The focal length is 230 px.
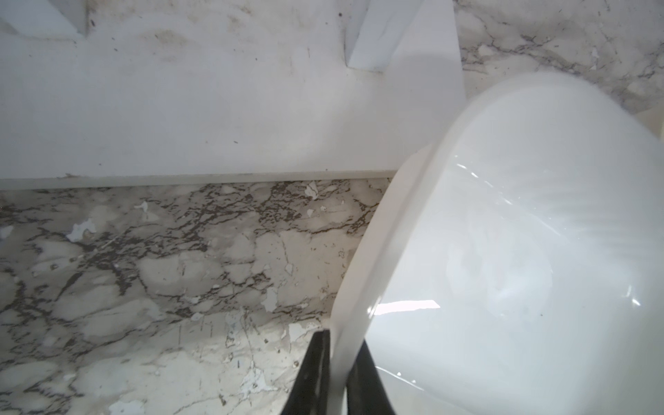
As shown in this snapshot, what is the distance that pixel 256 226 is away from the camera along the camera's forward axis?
0.138 metres

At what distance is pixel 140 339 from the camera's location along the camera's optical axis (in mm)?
120

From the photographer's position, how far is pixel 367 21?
11.2 cm

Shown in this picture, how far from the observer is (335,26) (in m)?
0.142

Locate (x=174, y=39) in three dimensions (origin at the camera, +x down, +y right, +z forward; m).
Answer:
(-0.085, -0.084, 0.122)

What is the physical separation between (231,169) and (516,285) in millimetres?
189

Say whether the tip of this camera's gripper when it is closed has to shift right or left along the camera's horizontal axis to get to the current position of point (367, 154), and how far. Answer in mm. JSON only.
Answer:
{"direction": "right", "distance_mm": 19}

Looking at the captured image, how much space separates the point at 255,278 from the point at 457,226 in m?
0.125

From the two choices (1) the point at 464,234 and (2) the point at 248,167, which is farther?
(1) the point at 464,234

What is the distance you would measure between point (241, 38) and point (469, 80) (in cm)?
16.9

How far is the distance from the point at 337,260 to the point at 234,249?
0.061 meters

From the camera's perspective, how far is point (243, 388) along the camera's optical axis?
12.8 cm

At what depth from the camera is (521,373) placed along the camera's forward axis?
16.0cm

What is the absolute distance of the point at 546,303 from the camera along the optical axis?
0.160 metres

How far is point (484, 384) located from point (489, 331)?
1.34 inches

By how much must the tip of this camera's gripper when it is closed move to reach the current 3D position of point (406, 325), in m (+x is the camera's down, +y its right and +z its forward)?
(0.014, 0.044, 0.047)

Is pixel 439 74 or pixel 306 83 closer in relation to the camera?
pixel 306 83

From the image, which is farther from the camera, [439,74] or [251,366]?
[439,74]

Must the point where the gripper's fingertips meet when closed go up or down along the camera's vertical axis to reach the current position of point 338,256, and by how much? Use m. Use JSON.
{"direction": "up", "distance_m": 0.024}

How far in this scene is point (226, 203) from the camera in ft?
0.445

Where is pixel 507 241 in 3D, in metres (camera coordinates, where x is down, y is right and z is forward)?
(0.018, 0.111, 0.149)

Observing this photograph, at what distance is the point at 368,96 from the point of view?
143 millimetres

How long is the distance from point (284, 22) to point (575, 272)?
242 mm

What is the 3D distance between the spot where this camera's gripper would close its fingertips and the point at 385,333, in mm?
56

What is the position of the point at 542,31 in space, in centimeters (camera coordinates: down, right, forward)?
(-15.4, 18.8, 21.1)
